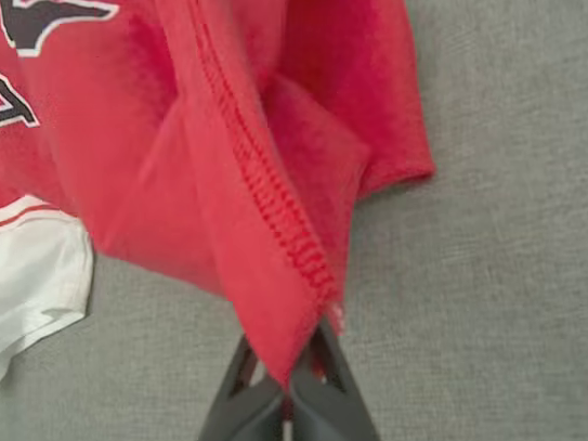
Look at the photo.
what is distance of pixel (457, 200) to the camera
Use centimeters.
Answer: Somewhere near 18.4 cm.
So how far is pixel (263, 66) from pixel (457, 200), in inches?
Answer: About 3.1 in, straight-line.
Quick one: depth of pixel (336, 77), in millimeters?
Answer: The camera is 204 mm from pixel (336, 77).
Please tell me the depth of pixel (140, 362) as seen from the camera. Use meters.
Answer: About 0.244 m.
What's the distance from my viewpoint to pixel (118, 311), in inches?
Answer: 10.4 in.
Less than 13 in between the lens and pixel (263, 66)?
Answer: Yes
